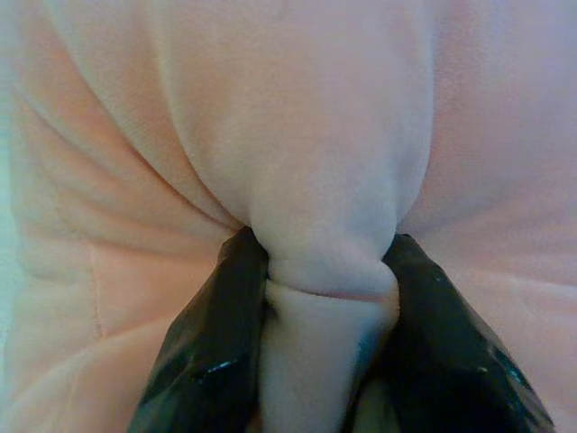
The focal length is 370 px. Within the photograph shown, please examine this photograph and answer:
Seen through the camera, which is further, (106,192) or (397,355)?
(106,192)

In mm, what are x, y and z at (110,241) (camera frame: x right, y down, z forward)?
(-49, 7, 100)

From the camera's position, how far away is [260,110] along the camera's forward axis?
6.5 centimetres

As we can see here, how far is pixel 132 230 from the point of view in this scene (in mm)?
98

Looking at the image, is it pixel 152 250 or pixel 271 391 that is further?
pixel 152 250

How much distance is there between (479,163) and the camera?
8.7cm

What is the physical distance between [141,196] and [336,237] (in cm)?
5.6

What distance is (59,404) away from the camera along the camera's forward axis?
8.8 centimetres

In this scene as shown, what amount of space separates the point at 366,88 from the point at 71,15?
0.205ft

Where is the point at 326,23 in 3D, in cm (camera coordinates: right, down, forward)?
(0.6, -3.3, 6.3)

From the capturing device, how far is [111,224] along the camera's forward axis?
9.8 centimetres

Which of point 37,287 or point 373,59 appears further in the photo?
point 37,287

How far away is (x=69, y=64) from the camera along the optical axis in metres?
0.08

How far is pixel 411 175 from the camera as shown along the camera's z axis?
76 millimetres

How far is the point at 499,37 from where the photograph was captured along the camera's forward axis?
3.05 inches

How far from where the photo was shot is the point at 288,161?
0.06 meters

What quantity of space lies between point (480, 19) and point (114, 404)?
0.12 meters

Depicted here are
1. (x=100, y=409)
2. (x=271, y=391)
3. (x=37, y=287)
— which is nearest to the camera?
(x=271, y=391)

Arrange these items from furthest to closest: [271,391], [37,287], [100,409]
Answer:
[37,287] > [100,409] > [271,391]

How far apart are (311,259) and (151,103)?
48mm

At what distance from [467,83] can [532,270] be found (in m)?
0.05

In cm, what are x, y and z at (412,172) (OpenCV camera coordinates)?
(2.5, -0.9, 7.6)

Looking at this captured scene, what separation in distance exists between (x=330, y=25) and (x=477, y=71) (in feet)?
0.12
